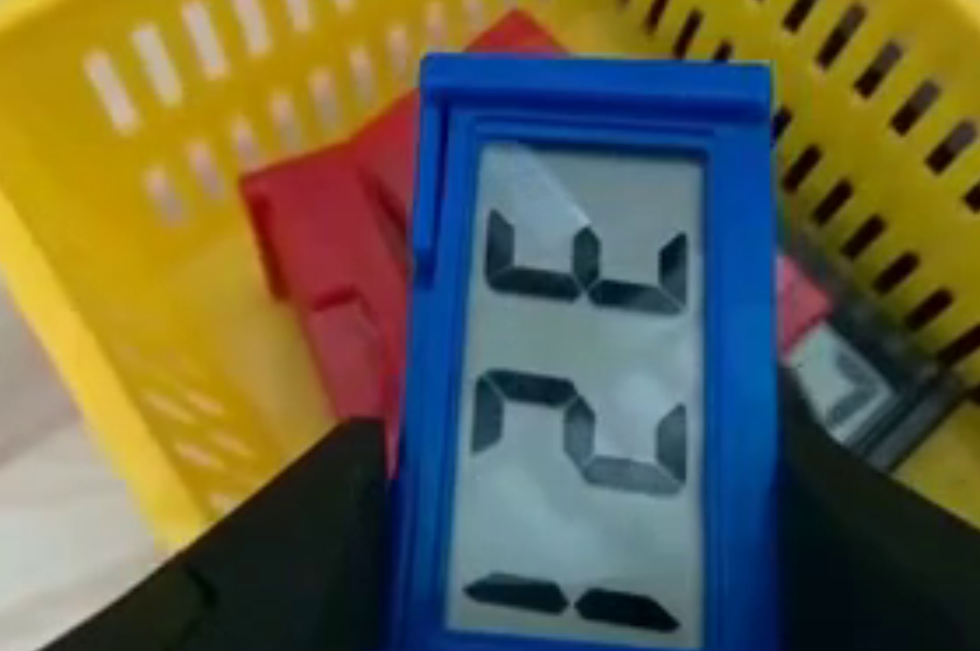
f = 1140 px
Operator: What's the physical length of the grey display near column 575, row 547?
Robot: about 5 cm
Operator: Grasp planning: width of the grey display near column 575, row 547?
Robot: about 2 cm
